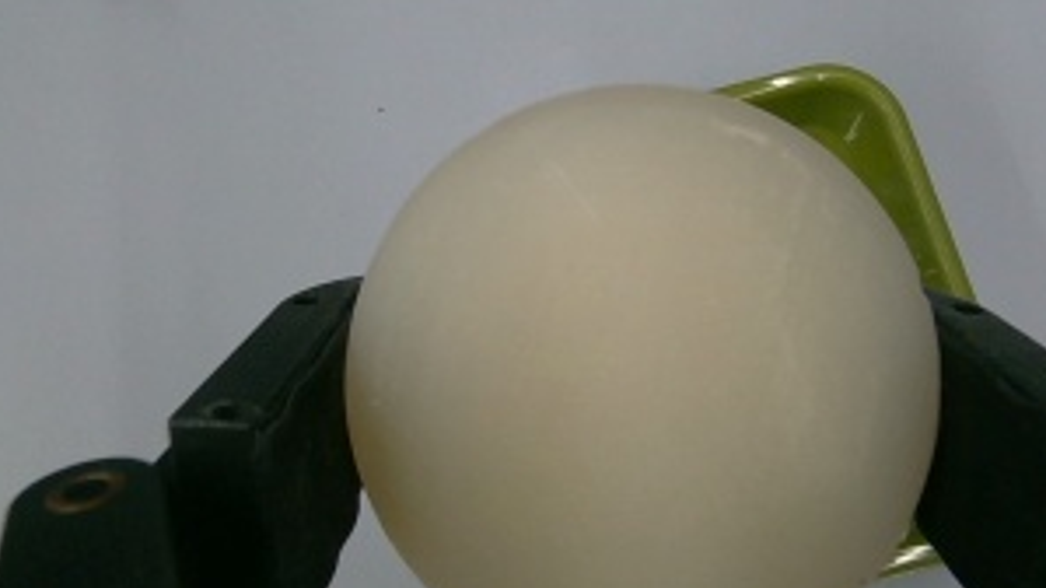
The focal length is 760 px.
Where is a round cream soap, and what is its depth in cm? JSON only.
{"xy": [645, 379], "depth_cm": 6.2}
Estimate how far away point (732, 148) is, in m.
0.072
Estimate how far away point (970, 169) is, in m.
0.233
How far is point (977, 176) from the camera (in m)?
0.232
